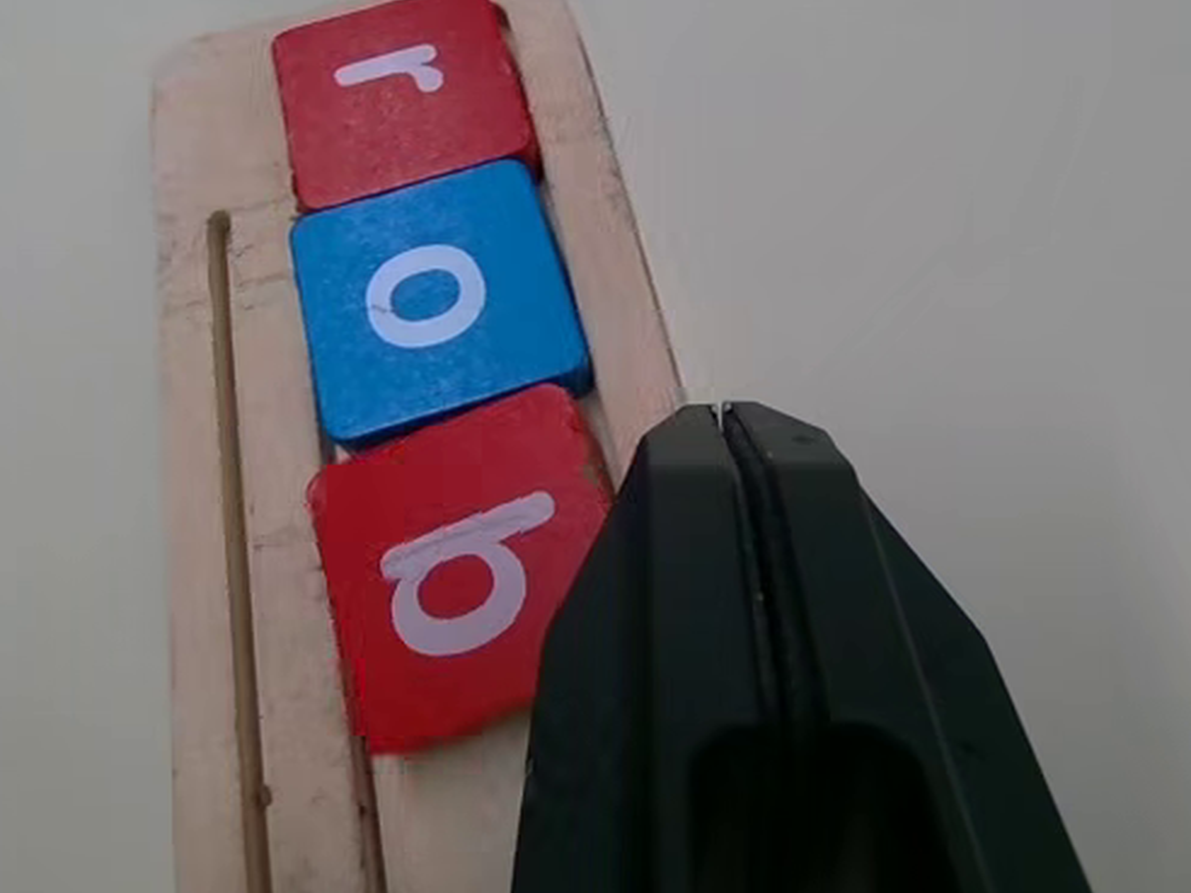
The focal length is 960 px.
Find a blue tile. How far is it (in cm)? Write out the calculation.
Position in the image: (434, 294)
Opposite edges: (305, 330), (562, 271)
Size in pixels = √((562 − 305)² + (330 − 271)²) = 264 px
Real size ≈ 3.2 cm
Depth = focal length × real size ÷ size in pixels = 960 × 3.2 ÷ 264 = 11.6 cm
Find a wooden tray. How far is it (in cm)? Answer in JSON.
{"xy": [301, 831], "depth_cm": 9.5}
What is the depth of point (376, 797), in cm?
9.6
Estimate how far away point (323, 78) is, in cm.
13.3
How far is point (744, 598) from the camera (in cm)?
6.6
